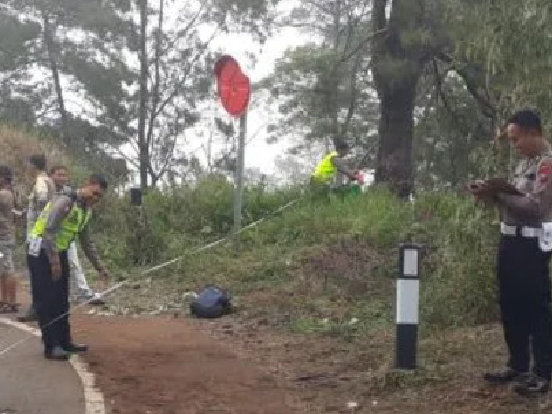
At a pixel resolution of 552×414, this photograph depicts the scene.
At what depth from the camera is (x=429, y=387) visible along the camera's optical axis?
7524mm

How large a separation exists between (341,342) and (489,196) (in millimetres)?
3179

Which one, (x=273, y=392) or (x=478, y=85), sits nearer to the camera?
(x=273, y=392)

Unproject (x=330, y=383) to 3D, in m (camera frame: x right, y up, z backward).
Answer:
(0.43, -1.43, -8.09)

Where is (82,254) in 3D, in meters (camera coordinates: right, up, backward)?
(-3.10, -0.76, -15.57)

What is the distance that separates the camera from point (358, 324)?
33.4 feet

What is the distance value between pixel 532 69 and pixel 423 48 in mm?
7709

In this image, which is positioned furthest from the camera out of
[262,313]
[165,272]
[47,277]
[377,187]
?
[377,187]

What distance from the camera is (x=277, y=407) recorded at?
7.35 m

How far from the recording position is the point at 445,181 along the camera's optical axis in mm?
18048

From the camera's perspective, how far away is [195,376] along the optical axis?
8.41 m

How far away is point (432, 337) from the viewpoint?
900 centimetres

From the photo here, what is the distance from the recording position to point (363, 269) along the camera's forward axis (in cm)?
1222

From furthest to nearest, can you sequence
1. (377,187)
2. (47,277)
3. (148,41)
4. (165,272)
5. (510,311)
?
1. (148,41)
2. (377,187)
3. (165,272)
4. (47,277)
5. (510,311)

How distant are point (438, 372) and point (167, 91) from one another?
88.6 feet

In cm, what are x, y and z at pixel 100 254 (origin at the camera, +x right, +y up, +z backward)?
(-285, -77, -1578)

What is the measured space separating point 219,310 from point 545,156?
5.34m

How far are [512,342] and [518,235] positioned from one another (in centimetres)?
76

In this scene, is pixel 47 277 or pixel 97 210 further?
pixel 97 210

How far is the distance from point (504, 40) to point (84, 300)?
20.5ft

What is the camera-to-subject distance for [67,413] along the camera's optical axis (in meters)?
7.03

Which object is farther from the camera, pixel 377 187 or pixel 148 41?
pixel 148 41

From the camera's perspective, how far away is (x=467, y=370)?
777 cm
